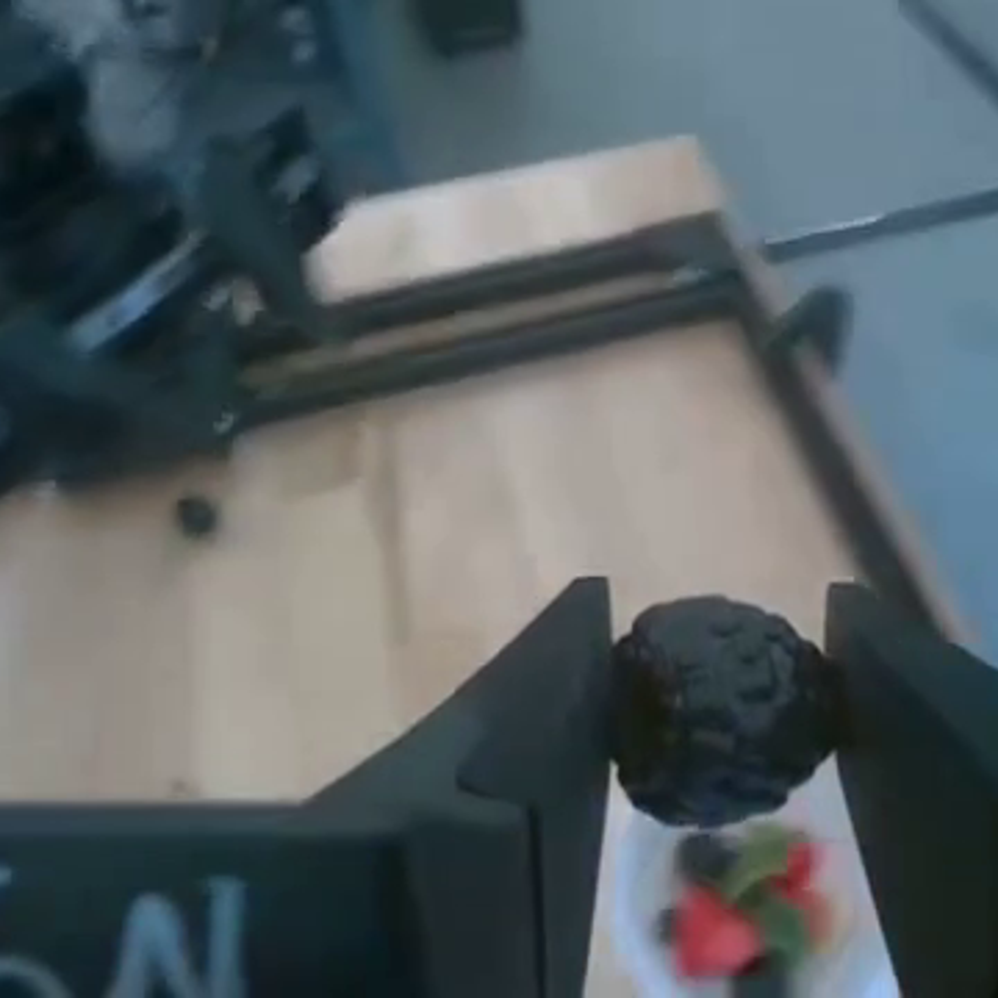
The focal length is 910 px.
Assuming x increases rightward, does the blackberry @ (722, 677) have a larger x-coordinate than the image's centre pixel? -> yes
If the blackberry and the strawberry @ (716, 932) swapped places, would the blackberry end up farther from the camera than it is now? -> yes
